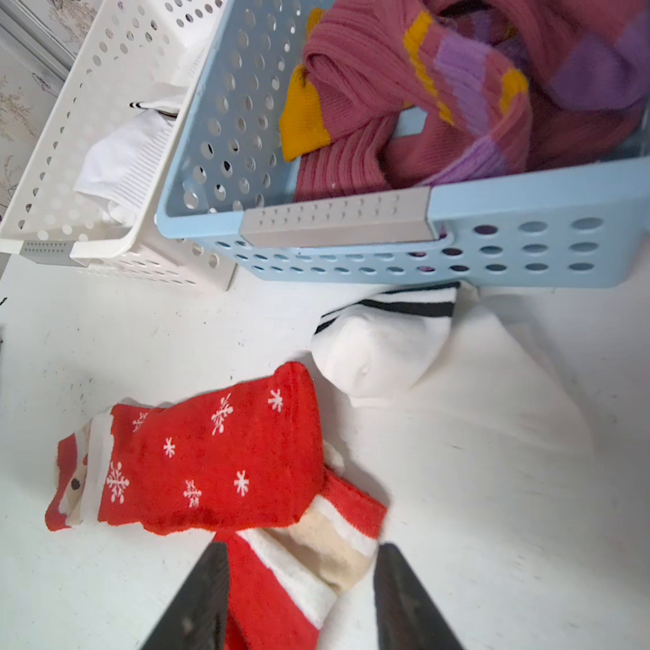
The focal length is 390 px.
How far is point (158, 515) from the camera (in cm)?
24.4
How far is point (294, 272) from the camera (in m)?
0.227
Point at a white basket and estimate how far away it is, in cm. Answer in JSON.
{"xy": [146, 41], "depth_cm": 40.2}
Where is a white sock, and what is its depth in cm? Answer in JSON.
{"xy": [377, 342], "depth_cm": 17.2}
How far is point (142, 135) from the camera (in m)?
0.296
